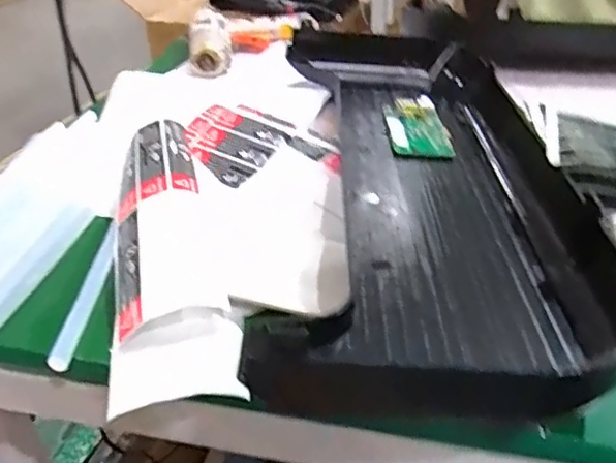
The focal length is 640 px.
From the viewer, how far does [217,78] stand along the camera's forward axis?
731 millimetres

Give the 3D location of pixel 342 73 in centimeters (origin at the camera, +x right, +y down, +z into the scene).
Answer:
(3.4, -15.5, 63.3)

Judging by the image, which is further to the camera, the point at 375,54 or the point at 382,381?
the point at 375,54

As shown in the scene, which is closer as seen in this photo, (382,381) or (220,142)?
(382,381)

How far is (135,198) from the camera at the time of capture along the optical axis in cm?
46.2

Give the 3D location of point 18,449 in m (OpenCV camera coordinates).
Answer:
(-0.251, 0.188, 0.555)

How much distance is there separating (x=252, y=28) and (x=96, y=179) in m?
0.381

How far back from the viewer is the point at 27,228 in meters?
0.443

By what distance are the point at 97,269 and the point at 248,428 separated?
0.148m

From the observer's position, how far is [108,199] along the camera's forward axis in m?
0.506

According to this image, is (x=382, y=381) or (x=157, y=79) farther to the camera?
(x=157, y=79)

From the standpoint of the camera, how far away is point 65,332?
38.0cm

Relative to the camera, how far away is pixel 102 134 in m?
0.588

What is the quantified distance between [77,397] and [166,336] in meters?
0.085

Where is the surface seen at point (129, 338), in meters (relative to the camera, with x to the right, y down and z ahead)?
(-0.103, 0.062, 0.371)

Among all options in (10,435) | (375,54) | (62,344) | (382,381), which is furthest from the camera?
(375,54)

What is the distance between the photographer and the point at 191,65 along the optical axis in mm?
712

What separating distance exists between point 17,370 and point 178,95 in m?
0.380

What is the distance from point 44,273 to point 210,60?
36.3 centimetres

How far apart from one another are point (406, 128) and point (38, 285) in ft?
1.014

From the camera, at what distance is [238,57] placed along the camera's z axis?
2.488ft

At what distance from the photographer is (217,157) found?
1.753ft

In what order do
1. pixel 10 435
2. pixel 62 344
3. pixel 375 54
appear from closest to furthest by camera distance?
1. pixel 62 344
2. pixel 10 435
3. pixel 375 54
